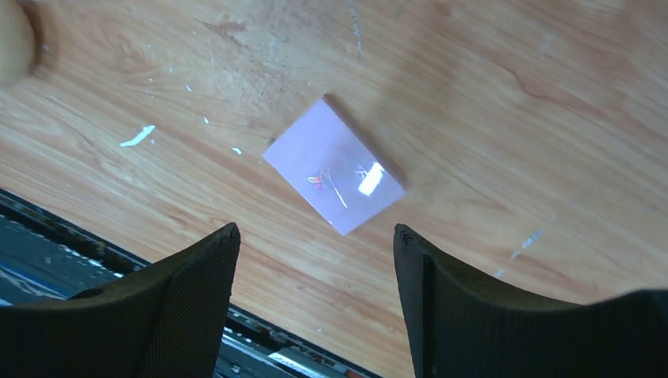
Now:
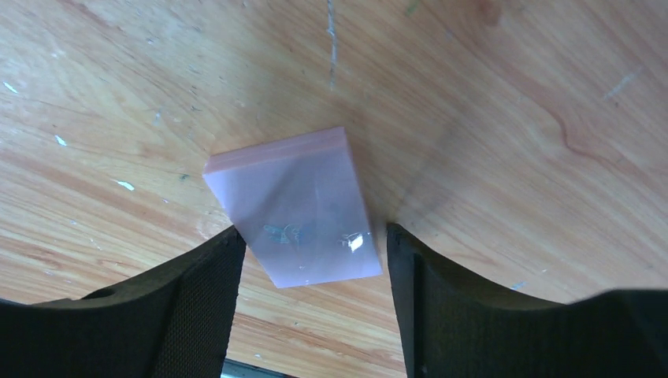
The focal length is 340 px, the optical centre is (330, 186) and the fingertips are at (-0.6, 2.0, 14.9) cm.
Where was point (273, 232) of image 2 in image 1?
[316, 182]
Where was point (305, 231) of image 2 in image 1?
[332, 171]
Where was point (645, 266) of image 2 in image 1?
[648, 207]
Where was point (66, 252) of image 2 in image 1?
[192, 212]
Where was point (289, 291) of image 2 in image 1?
[343, 247]
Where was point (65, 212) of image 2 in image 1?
[198, 175]
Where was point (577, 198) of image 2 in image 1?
[553, 137]
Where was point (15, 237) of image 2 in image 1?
[166, 199]
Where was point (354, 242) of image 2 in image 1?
[372, 172]
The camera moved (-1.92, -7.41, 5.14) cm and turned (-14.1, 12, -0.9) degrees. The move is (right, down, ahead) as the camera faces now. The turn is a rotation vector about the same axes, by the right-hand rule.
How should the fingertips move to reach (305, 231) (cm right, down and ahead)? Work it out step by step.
Match in image 1: (332, 171)
Lens distortion: small
Corrected for the turn = (332, 171) rotated by (14.1, -12, 0.9) degrees = (259, 82)
Parallax in y = 82 - 231 = -149 px
Pixels from centre = 82 - 186 = -104 px
Depth = (focal length * move down - pixels from centre * move ahead) / parallax = (340 * (-7.41) - (-104) * 5.14) / (-149) = (-2519.4 - (-534.56)) / (-149) = -1984.84 / (-149) = 13.3 cm
Right of the camera = (x - centre x) * depth / focal length = (305 - 330) * 13.3 / 340 = -1.0 cm
Down from the camera = (y - centre y) * depth / focal length = (231 - 186) * 13.3 / 340 = 1.8 cm
From the fingertips = (right, down, depth) - fingertips = (-1.0, 1.8, 13.3) - (-0.6, 2.0, 14.9) = (-0.4, -0.2, -1.6) cm
Is that point where the fingertips would close? maybe
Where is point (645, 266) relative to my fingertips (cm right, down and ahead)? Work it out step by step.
Match in image 1: (648, 207)
Lens distortion: small
Corrected for the turn = (648, 207) rotated by (14.1, -12, 0.9) degrees = (538, 129)
Parallax in y = 129 - 266 = -137 px
Pixels from centre = 129 - 186 = -57 px
Depth = (focal length * move down - pixels from centre * move ahead) / parallax = (340 * (-7.41) - (-57) * 5.14) / (-137) = (-2519.4 - (-292.98)) / (-137) = -2226.42 / (-137) = 16.3 cm
Right of the camera: about 15.3 cm
Down from the camera: about 3.9 cm
From the fingertips = (right, down, depth) - fingertips = (15.3, 3.9, 16.3) - (-0.6, 2.0, 14.9) = (15.9, 1.9, 1.4) cm
Is that point where the fingertips would close? no
